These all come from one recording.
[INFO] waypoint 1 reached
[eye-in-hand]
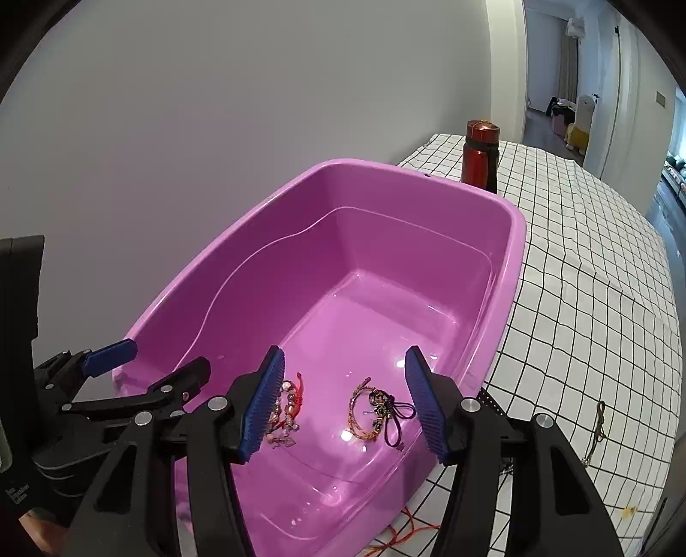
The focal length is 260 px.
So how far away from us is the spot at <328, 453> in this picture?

Roughly 0.267 meters.

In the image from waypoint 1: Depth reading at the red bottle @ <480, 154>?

Roughly 0.385 meters.

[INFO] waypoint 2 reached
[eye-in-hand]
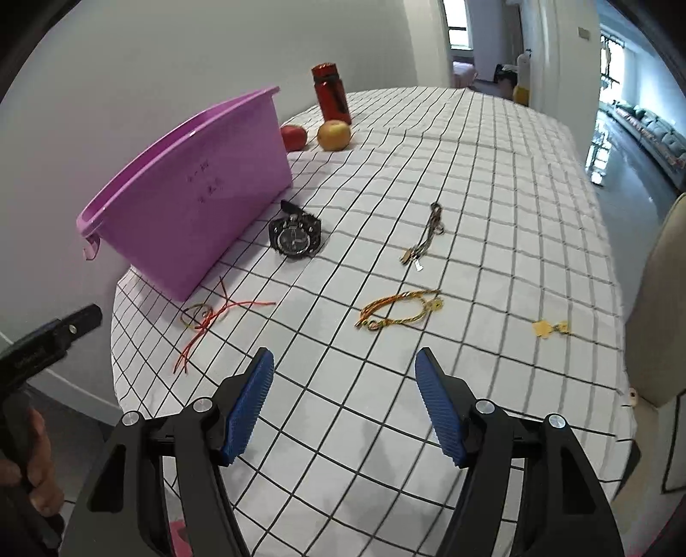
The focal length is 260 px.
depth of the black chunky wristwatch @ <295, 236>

Roughly 0.308 meters.

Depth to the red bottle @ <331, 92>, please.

Roughly 0.512 meters.

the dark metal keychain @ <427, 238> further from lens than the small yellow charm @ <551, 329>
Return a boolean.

True

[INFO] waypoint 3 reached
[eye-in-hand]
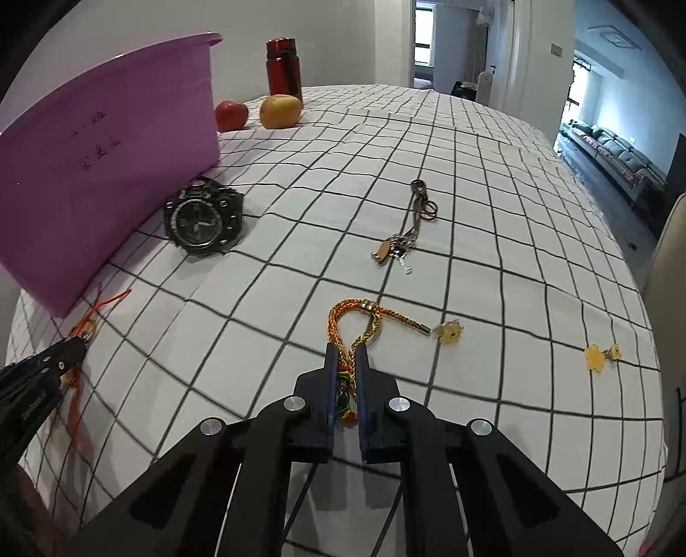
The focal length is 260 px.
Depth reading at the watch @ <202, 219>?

Roughly 0.162 meters.

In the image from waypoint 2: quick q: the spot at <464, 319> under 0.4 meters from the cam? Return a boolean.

True

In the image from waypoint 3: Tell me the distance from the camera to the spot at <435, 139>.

Roughly 0.334 meters.

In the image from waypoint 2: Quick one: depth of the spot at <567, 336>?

Roughly 0.194 meters.

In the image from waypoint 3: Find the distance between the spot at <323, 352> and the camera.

Roughly 0.132 meters.

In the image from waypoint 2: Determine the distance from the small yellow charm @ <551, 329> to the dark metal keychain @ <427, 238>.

Roughly 0.181 meters.

